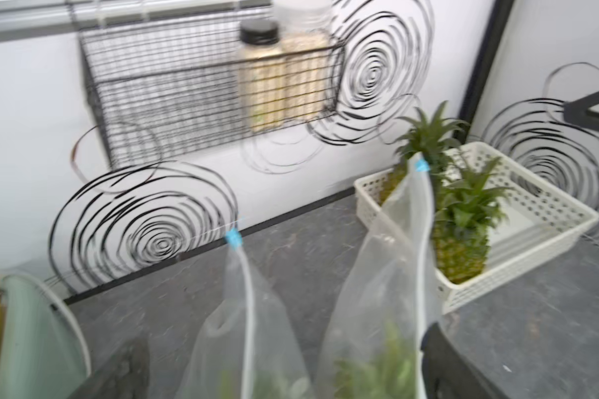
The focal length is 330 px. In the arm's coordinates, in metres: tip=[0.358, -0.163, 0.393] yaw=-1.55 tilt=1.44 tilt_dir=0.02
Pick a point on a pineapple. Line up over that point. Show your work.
Pineapple: pixel (469, 212)
Spot straight below the gripper: below the picture
Error right in the picture ~ 0.254 m
Error up in the picture ~ 0.287 m
Picture right, in the arm's axes = (cos(yaw), sin(yaw)) = (cos(-1.55), sin(-1.55)) = (0.021, -1.000)
Picture up, in the arm's axes = (-sin(yaw), cos(yaw)) = (1.000, 0.021)
Move = error right * picture right + error up * picture up = 0.254 * (0.021, -1.000) + 0.287 * (1.000, 0.021) = (0.292, -0.248) m
Goal = tip + move = (0.358, -0.163) + (0.292, -0.248) = (0.650, -0.411) m
Length of the move = sqrt(0.292**2 + (-0.248)**2) = 0.383 m
Lined up already (within 0.02 m)? 0.383 >= 0.02, so no
